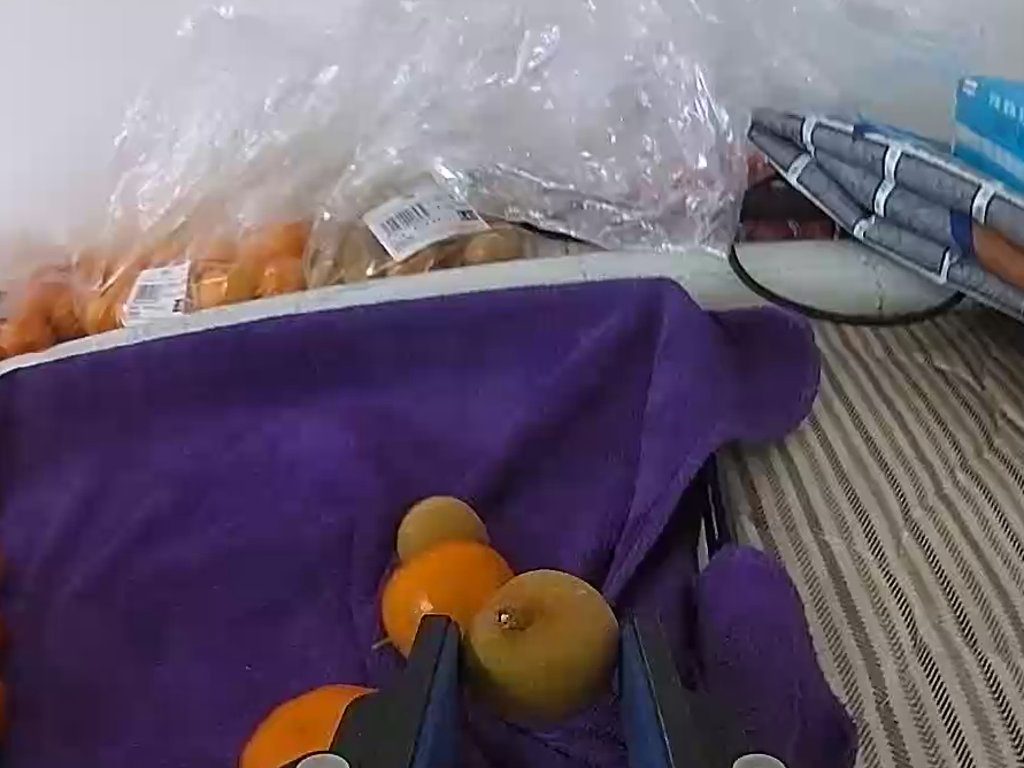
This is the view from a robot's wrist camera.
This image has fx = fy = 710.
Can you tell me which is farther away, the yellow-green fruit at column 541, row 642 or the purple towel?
purple towel

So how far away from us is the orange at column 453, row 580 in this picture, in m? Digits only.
0.158

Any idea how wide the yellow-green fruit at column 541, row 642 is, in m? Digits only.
0.026

